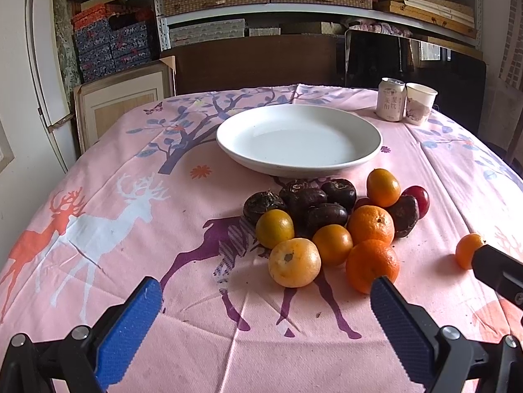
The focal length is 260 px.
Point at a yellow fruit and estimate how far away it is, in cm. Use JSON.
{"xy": [274, 228], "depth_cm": 22.8}
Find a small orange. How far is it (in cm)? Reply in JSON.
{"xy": [371, 260], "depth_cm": 18.4}
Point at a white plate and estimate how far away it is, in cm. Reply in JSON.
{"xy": [288, 140], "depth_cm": 41.1}
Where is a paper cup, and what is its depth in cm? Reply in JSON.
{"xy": [422, 97], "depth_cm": 42.7}
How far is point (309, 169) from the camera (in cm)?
28.2
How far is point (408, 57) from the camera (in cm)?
99.5
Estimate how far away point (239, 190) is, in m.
0.321
